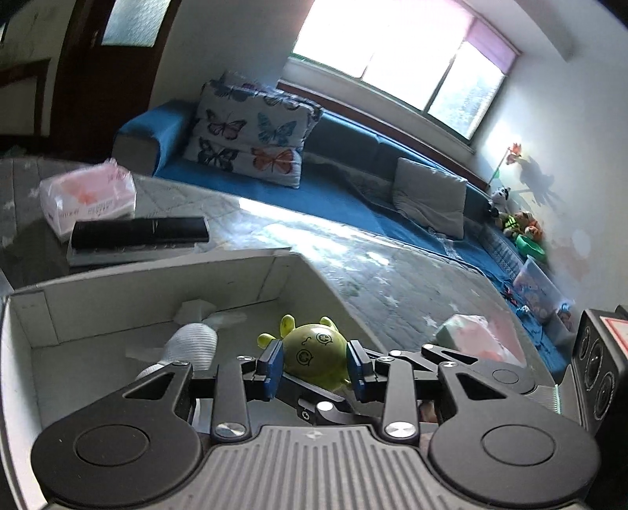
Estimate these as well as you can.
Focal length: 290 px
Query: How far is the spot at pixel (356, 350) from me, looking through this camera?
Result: About 13.1 cm
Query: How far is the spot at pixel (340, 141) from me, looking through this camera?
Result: About 168.0 cm
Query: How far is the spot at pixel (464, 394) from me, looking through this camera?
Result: About 7.1 cm
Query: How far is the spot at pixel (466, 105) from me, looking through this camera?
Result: About 236.2 cm
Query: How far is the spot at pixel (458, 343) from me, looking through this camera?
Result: About 35.3 cm
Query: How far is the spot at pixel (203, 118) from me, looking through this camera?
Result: About 125.4 cm
